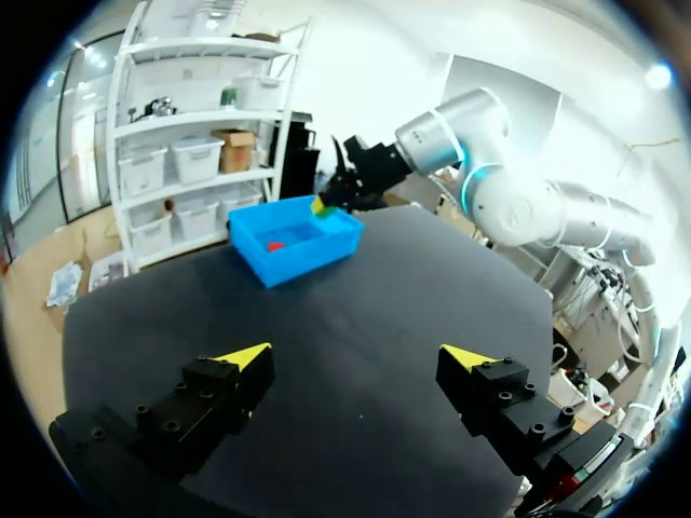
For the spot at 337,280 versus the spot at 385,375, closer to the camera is the spot at 385,375.
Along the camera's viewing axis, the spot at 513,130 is 209.1 centimetres out.
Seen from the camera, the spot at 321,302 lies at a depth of 36.2 centimetres.
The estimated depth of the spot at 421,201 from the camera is 315.2 centimetres.
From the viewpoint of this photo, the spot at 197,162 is 93.8 centimetres away.
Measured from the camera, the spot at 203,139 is 103.8 centimetres away.
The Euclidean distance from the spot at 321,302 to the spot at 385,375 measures 15.4 centimetres.
